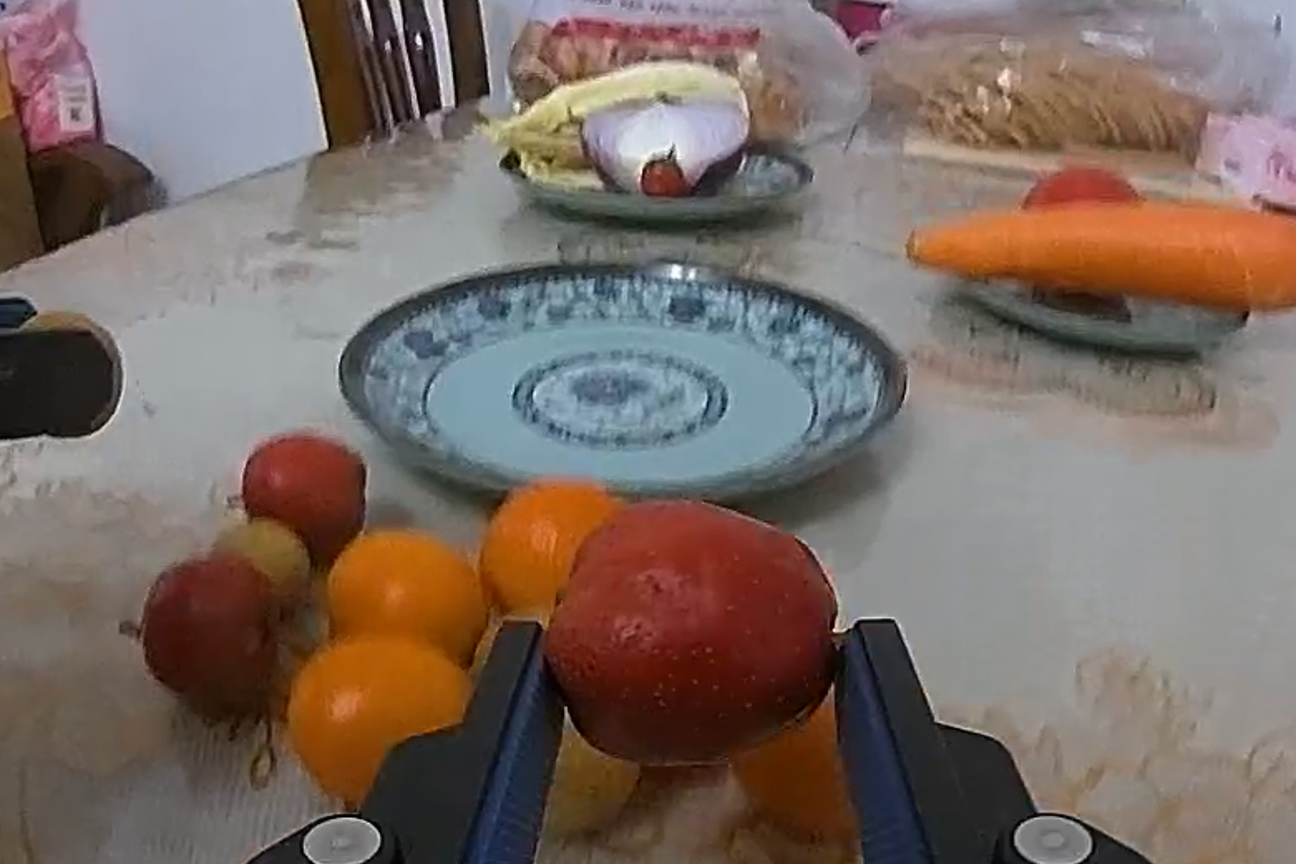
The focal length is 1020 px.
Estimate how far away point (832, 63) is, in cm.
74.4
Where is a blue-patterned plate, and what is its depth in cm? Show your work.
Location: (641, 377)
Edges: (340, 373), (904, 386)
Size in pixels = sqrt((904 - 340)^2 + (386 - 373)^2) = 564 px
True size: about 17.3 cm
Distance from the camera = focal length * true size / size in pixels = 1020 * 17.3 / 564 = 31.3 cm
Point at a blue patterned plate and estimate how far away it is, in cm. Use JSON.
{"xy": [770, 183], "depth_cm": 56.4}
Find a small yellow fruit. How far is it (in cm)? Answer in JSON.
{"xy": [264, 543], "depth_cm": 21.1}
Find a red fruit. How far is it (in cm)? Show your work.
Location: (687, 639)
Edges: (548, 631), (832, 631)
Size in pixels = 832 - 548 = 284 px
True size: about 3.2 cm
Distance from the camera = focal length * true size / size in pixels = 1020 * 3.2 / 284 = 11.5 cm
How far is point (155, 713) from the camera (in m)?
0.183
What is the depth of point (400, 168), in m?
0.615
